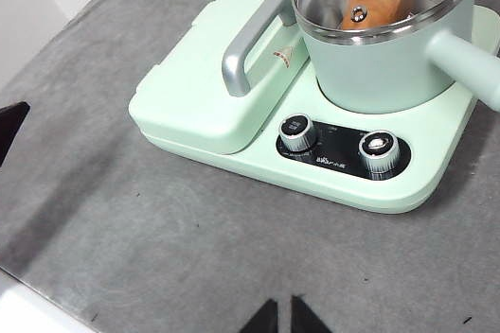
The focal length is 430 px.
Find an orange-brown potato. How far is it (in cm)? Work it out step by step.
Pixel: (389, 3)
Edge pixels: (347, 7), (411, 7)
Apparent size = 411 - 347 = 64 px
True size ~ 5.9 cm
Depth = focal length * true size / apparent size = 430 * 5.9 / 64 = 39.6 cm
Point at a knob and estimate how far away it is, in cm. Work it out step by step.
Pixel: (296, 131)
Edge pixels: (289, 116), (306, 149)
Apparent size = sqrt((306 - 289)**2 + (149 - 116)**2) = 37 px
True size ~ 3.8 cm
Depth = focal length * true size / apparent size = 430 * 3.8 / 37 = 44.2 cm
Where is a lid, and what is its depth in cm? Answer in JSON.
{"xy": [328, 8], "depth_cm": 40.8}
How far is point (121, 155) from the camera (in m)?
0.587
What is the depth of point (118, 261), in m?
0.483
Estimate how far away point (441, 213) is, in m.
0.396
